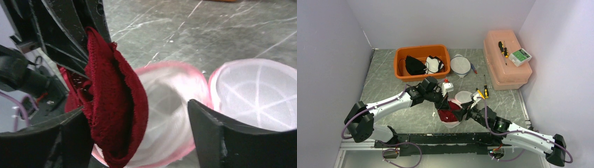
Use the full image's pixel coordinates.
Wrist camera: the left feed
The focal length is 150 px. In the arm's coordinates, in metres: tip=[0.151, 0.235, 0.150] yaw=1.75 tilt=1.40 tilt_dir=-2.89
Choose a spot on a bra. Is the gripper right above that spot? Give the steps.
Bra: pixel (112, 105)
Where the gripper would land: (145, 102)
Error right in the picture ≈ -0.005 m
Error up in the picture ≈ -0.018 m
Picture right, in the arm's axes = (cos(yaw), sin(yaw)) = (cos(1.75), sin(1.75)) = (-0.178, 0.984)
Picture up, in the arm's axes = (-sin(yaw), cos(yaw)) = (-0.984, -0.178)
Move = error right × picture right + error up × picture up = -0.005 × (-0.178, 0.984) + (-0.018) × (-0.984, -0.178) = (0.019, -0.002) m
New position = tip + move = (0.151, 0.235) + (0.019, -0.002) = (0.170, 0.233) m
Distance to move = √(0.019² + (-0.002)²) = 0.019 m
Lined up (within 0.02 m)? 0.019 < 0.02, so yes
